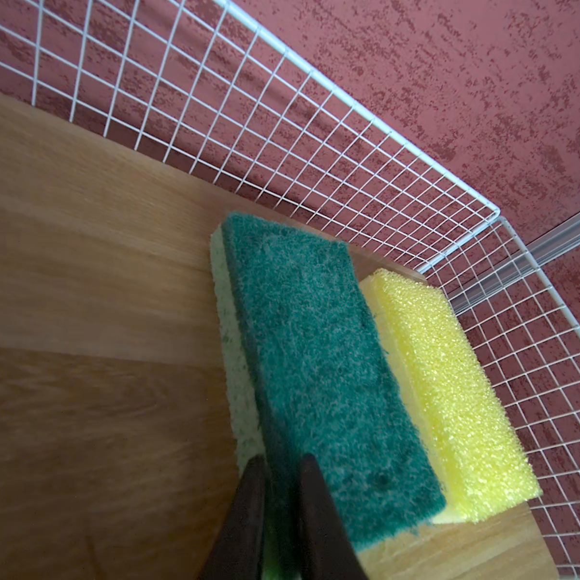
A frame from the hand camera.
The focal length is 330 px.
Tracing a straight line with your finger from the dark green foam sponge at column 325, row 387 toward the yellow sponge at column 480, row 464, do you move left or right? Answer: right
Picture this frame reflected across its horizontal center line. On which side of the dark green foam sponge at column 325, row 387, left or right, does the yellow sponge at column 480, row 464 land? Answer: right
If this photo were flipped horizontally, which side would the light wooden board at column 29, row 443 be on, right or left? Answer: right
